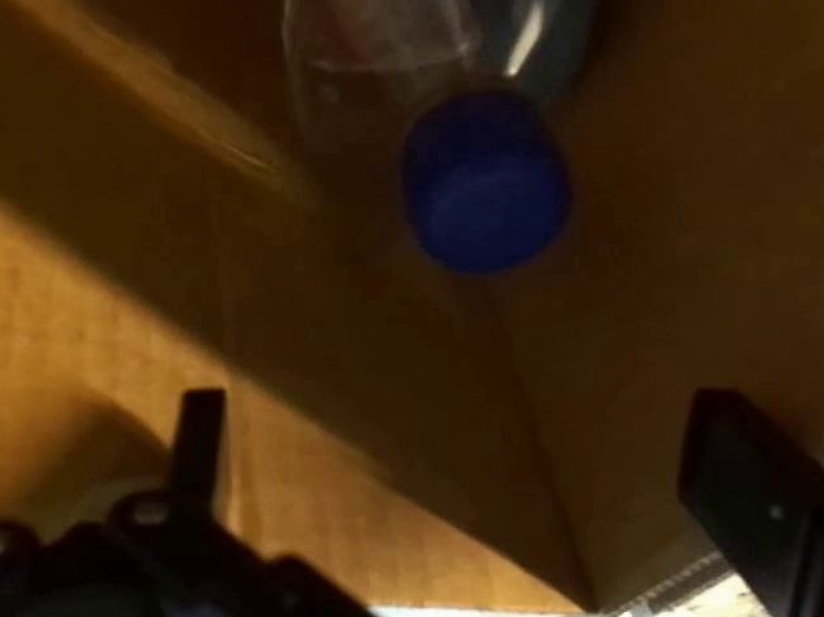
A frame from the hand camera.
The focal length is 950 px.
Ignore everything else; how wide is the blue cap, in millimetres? 30
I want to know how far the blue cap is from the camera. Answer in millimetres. 176
